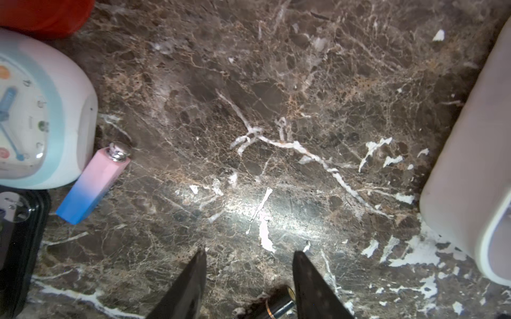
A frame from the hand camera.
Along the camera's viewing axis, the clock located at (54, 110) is 121 mm out.
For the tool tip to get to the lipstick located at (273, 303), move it 29 mm right, 157 mm down and 58 mm forward.
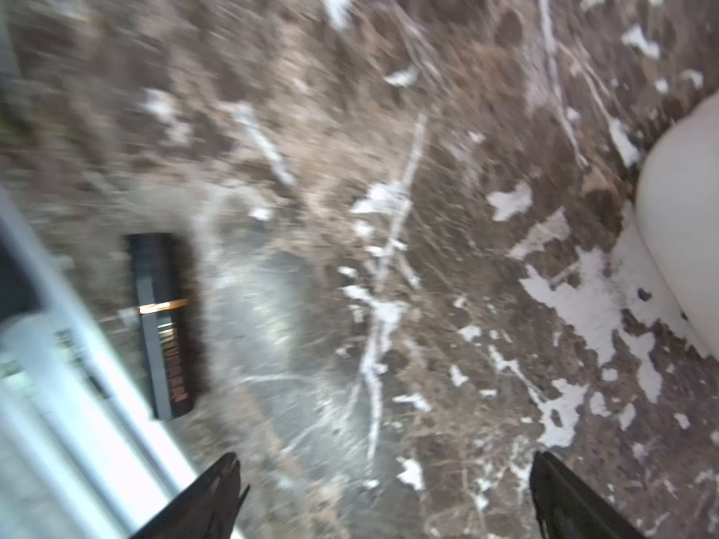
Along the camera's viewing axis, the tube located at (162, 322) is 143 mm out.
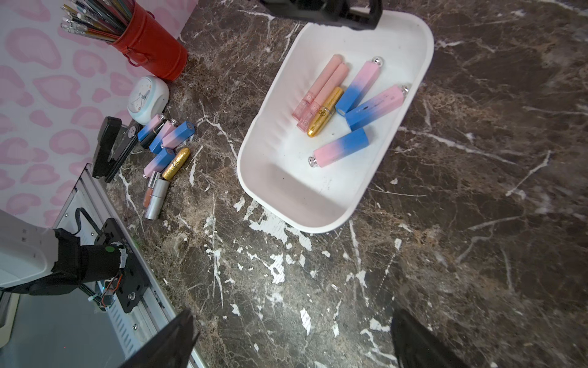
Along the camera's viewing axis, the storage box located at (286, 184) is 309 mm out.
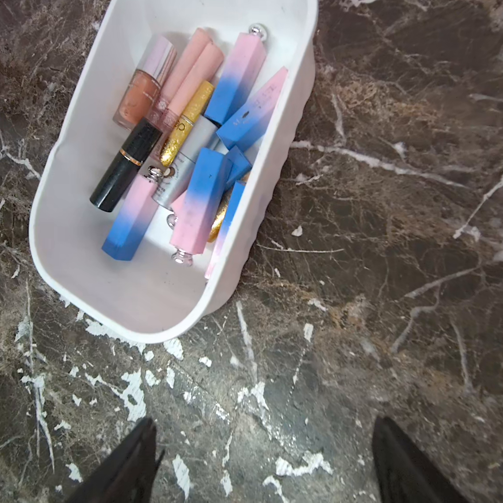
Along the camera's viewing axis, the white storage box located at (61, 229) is 237 mm out.
